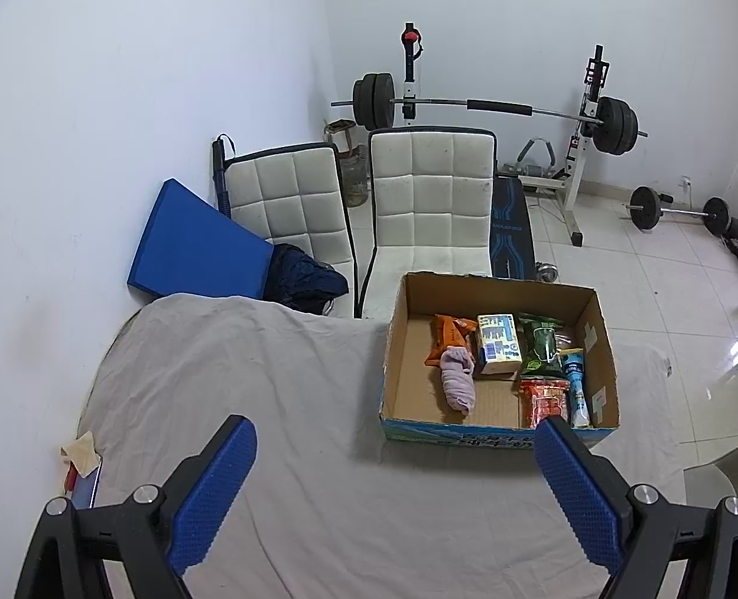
The green packet vs the spot at pixel (697, 264), which is nearer the lens? Return JSON. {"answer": "green packet"}
Between the pale purple rolled cloth at (457, 382) and the spot at pixel (460, 305), how far is it? (in mm) Return JSON. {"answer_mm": 153}
